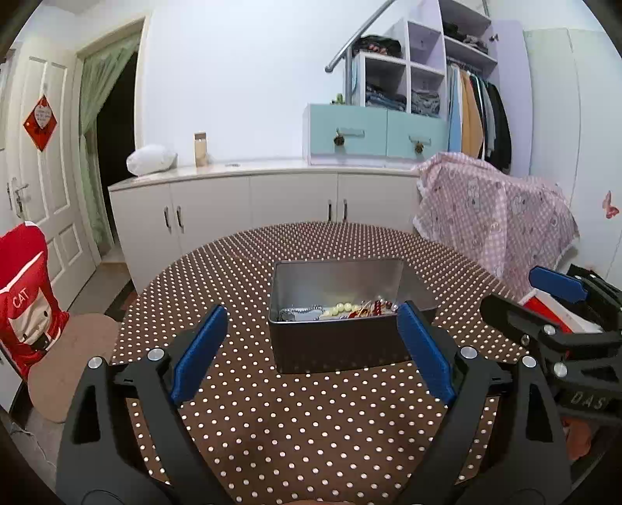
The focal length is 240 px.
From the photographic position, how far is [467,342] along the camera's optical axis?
0.694 feet

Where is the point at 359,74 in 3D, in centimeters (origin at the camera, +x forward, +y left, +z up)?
(92.5, -22.1, 78.3)

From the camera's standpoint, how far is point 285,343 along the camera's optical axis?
0.562ft

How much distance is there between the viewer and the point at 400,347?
189 millimetres

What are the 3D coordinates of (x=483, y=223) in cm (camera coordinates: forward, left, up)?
(71.8, -62.5, 6.2)

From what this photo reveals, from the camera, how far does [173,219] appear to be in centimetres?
97.3

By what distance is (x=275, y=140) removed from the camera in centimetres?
130.8

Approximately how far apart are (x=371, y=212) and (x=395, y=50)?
87.3cm

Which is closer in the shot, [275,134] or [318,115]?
[318,115]

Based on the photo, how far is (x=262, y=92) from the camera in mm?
1181

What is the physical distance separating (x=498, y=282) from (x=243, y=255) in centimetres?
43.8

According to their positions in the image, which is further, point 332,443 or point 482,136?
point 482,136

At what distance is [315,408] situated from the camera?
15.9 cm

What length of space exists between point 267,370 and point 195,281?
19.0cm

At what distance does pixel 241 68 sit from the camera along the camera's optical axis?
3.624ft

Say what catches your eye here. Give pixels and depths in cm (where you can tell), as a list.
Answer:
- brown polka-dot cloth (311,427): 14.2 cm
- wardrobe (442,97): 98.8 cm
- red cover (27,295)
- open metal tin (338,342): 17.5 cm

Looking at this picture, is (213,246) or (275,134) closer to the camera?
(213,246)

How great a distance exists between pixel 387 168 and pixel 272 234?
0.779 m
